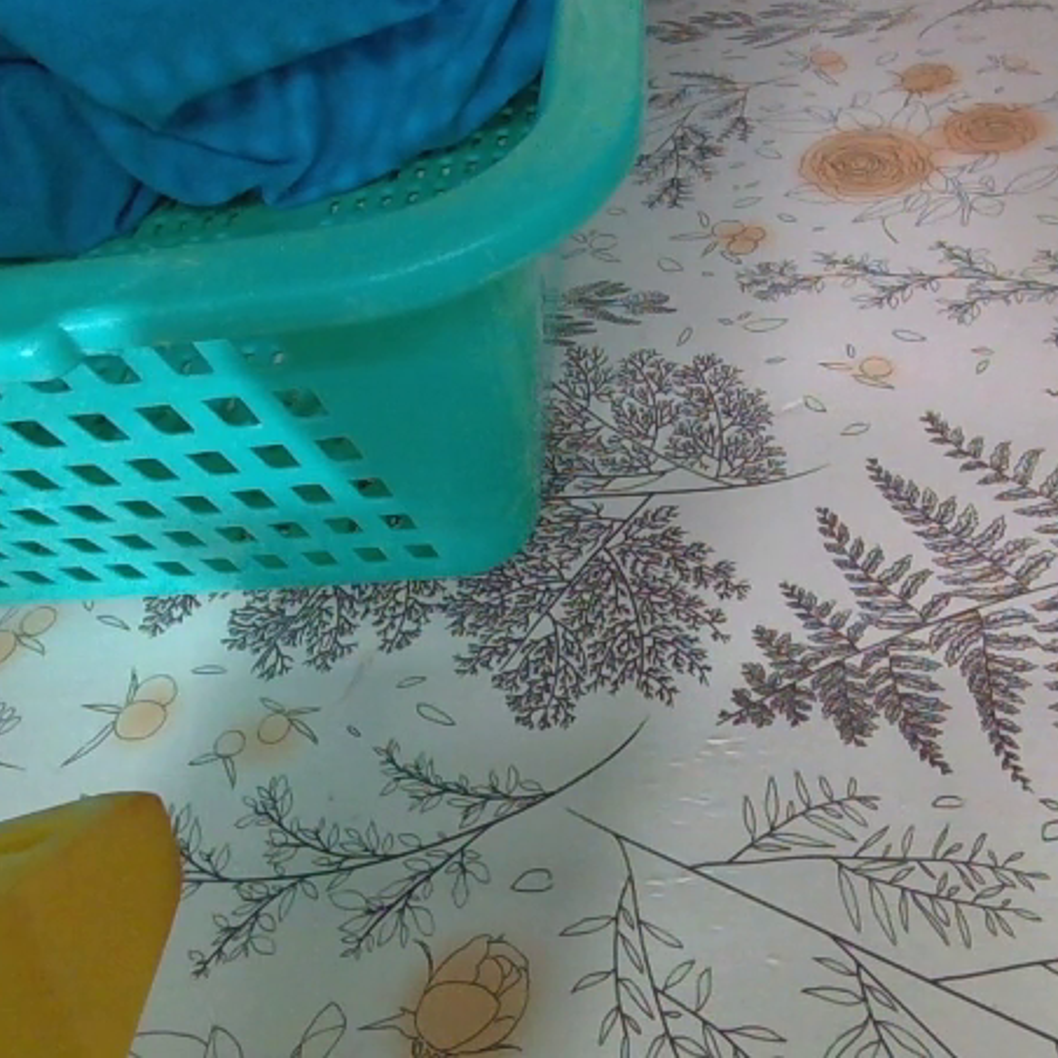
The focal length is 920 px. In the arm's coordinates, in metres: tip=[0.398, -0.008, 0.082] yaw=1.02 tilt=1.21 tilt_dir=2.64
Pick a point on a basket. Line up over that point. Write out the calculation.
Basket: at (251, 396)
Spot straight below the gripper: (681, 1001)
Error right in the picture ≈ -0.052 m
Error up in the picture ≈ 0.061 m
Picture right, in the arm's axes = (cos(yaw), sin(yaw)) = (cos(1.02), sin(1.02)) = (0.523, 0.852)
Picture up, in the arm's axes = (-sin(yaw), cos(yaw)) = (-0.852, 0.523)
Move = error right × picture right + error up × picture up = -0.052 × (0.523, 0.852) + 0.061 × (-0.852, 0.523) = (-0.079, -0.012) m
Goal = tip + move = (0.398, -0.008) + (-0.079, -0.012) = (0.319, -0.020) m
Length of the move = √((-0.079)² + (-0.012)²) = 0.080 m
Lined up before the move (within 0.02 m)? 0.080 ≥ 0.02, so no
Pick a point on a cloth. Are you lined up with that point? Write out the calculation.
Cloth: at (380, 45)
Spot straight below the gripper: (681, 1001)
Error right in the picture ≈ -0.073 m
Error up in the picture ≈ 0.250 m
Picture right, in the arm's axes = (cos(yaw), sin(yaw)) = (cos(1.02), sin(1.02)) = (0.523, 0.852)
Picture up, in the arm's axes = (-sin(yaw), cos(yaw)) = (-0.852, 0.523)
Move = error right × picture right + error up × picture up = -0.073 × (0.523, 0.852) + 0.250 × (-0.852, 0.523) = (-0.251, 0.069) m
Goal = tip + move = (0.398, -0.008) + (-0.251, 0.069) = (0.147, 0.061) m
Length of the move = √((-0.251)² + 0.069²) = 0.260 m
Lined up (within 0.02 m)? 0.260 ≥ 0.02, so no
